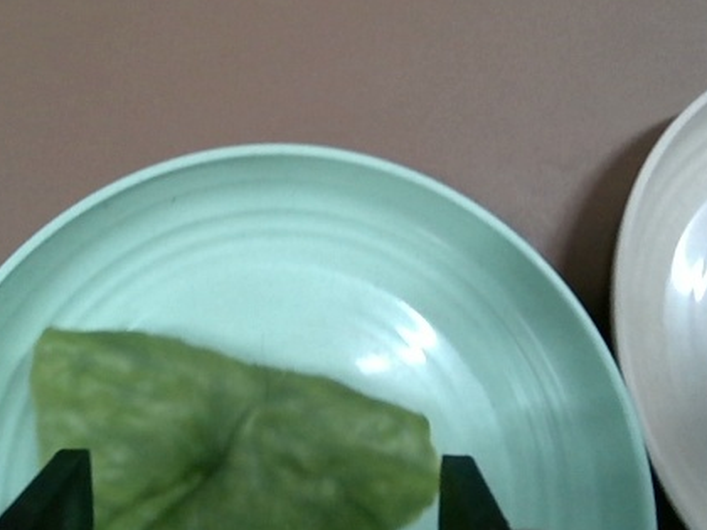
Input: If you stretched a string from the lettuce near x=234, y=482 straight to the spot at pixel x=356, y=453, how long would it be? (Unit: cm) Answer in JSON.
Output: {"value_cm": 3.4}
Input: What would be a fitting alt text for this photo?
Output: A close-up of a green leafy item on a pale mint plate, with part of another dish at the right on a brown surface.
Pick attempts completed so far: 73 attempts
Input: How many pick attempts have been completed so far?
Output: So far, 73 attempts have been completed.
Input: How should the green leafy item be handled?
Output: Grip it gently so that it doesn't get crushed or torn.
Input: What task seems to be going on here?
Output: A gripper seems to be picking up or putting down a leafy item on a dish.
